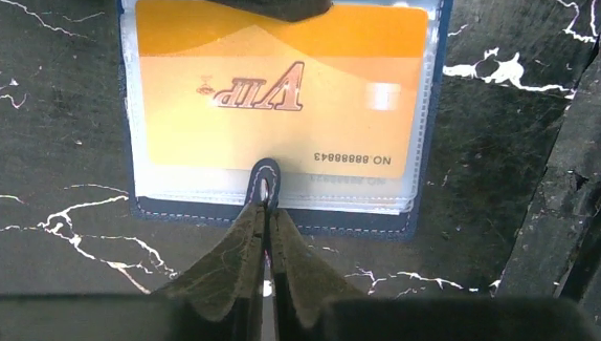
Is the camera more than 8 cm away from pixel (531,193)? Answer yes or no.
Yes.
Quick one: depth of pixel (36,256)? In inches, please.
6.9 in.
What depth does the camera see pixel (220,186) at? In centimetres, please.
16.1 cm.
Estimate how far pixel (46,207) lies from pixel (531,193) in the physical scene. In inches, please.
7.1 in.
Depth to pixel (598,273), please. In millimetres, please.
182 mm.
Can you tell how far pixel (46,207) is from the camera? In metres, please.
0.168 m.
